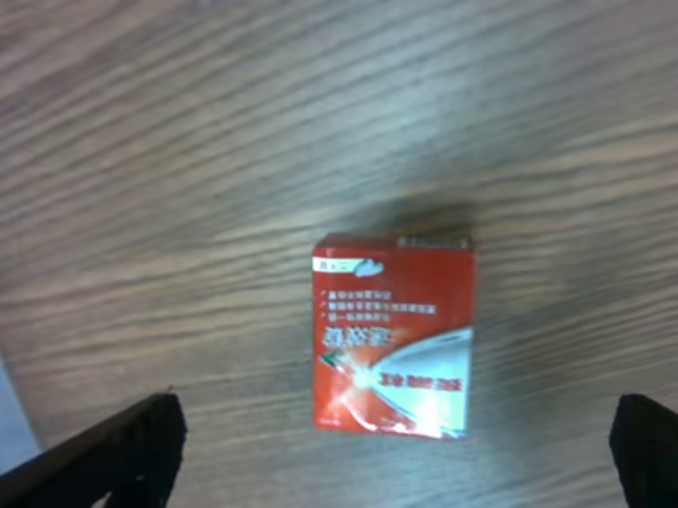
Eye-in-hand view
Distance from the fingertips to the red packet at pixel (393, 282): 9.0 centimeters.
